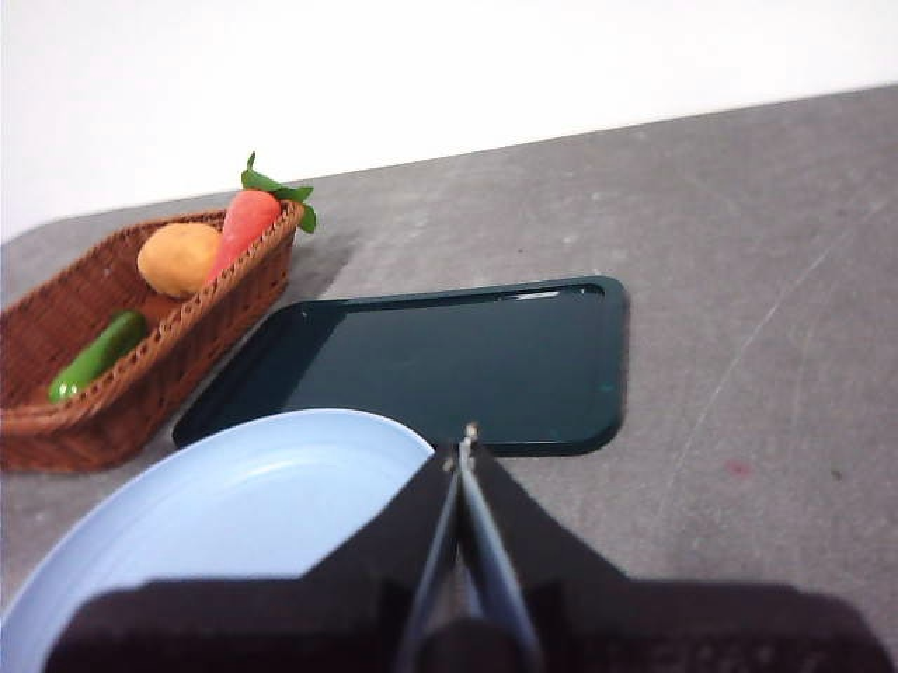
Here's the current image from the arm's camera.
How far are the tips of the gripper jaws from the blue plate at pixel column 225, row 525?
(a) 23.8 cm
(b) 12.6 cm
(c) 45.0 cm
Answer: a
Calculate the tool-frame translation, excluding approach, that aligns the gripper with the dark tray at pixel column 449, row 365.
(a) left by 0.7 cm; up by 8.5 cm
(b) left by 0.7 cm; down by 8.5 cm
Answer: b
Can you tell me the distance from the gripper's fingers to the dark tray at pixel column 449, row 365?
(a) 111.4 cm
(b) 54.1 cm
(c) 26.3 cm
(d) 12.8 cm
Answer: c
